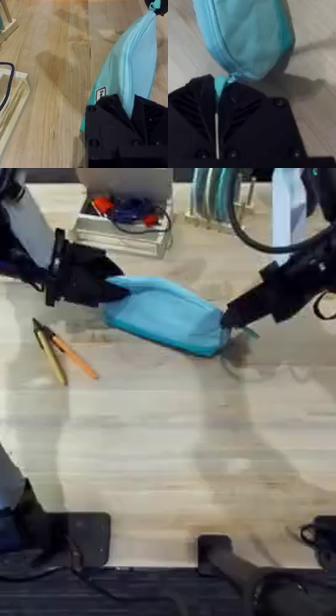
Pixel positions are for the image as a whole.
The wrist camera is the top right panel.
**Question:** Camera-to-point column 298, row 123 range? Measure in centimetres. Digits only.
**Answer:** 27.5

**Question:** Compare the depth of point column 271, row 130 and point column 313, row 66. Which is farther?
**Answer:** point column 313, row 66

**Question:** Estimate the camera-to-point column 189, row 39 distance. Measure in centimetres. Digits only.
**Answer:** 29.9

